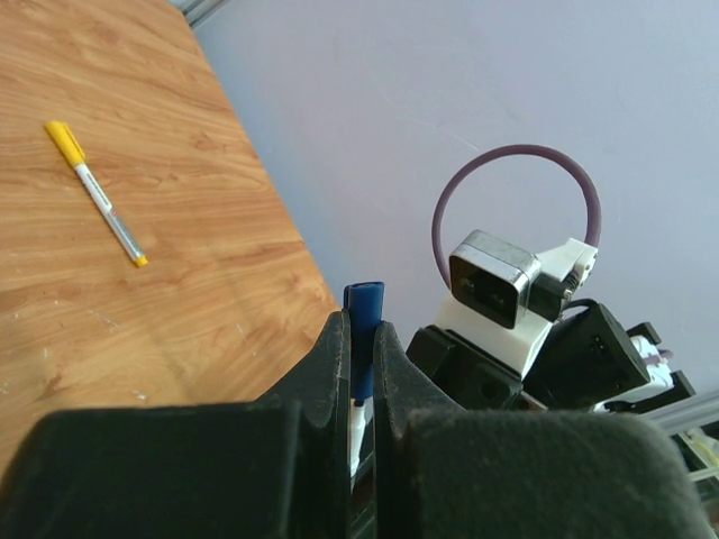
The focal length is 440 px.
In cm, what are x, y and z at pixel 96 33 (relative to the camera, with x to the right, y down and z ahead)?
(-31.1, -27.7, 49.8)

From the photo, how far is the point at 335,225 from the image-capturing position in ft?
2.622

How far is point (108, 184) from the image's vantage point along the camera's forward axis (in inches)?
15.95

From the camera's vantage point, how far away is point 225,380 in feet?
1.396

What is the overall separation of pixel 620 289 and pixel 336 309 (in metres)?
0.464

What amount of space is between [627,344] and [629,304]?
0.494m

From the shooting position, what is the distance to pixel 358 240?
0.794m

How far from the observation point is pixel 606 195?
2.244ft

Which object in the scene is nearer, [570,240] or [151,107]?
[570,240]

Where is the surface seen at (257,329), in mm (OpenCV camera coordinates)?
(-127, 66, 516)

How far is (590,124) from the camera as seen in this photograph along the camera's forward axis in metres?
0.676

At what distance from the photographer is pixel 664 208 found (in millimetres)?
666

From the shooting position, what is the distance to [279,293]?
60.1 cm

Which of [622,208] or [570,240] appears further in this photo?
[622,208]

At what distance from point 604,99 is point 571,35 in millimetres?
111

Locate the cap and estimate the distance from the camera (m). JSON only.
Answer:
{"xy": [363, 312], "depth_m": 0.136}

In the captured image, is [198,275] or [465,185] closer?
[198,275]

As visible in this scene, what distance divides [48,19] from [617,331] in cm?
58.2
